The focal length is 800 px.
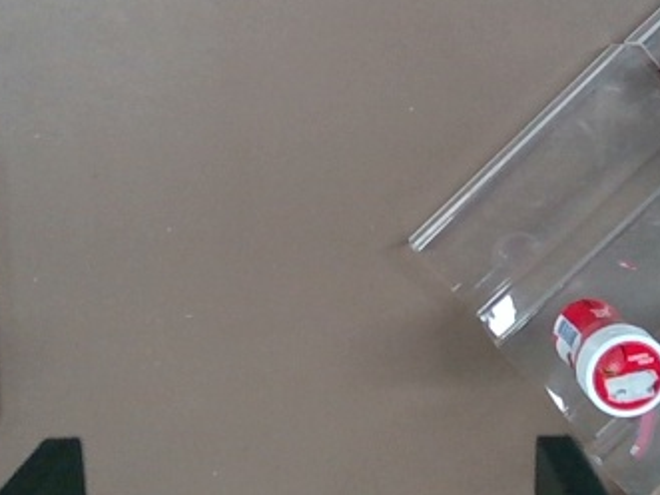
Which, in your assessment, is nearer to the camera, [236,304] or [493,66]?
[493,66]

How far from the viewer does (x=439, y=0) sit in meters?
0.585

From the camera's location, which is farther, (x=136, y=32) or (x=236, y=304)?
(x=236, y=304)

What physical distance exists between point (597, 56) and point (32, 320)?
49.1 cm

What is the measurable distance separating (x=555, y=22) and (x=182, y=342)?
1.270ft

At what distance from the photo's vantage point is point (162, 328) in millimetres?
651

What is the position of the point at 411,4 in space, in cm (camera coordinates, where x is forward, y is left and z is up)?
(58.7, -6.2, 18.5)

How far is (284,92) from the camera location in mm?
607

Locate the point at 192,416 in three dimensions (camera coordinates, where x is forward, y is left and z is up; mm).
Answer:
(665, 111, -136)

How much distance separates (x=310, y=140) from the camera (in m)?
0.613

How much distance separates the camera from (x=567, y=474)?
4.94 inches

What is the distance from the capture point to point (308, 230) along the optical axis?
24.69 inches

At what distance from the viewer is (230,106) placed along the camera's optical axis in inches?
24.06

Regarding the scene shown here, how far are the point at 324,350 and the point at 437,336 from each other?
91 millimetres

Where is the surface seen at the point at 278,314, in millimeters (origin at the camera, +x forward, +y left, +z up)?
(642, 41, -53)

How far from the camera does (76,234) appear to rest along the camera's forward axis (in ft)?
2.095

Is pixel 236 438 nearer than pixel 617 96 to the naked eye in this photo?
No

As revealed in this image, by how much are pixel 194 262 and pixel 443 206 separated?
20.2cm

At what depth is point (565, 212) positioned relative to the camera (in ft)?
2.007

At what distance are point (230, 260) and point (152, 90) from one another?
0.479 feet

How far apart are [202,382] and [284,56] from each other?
0.884ft
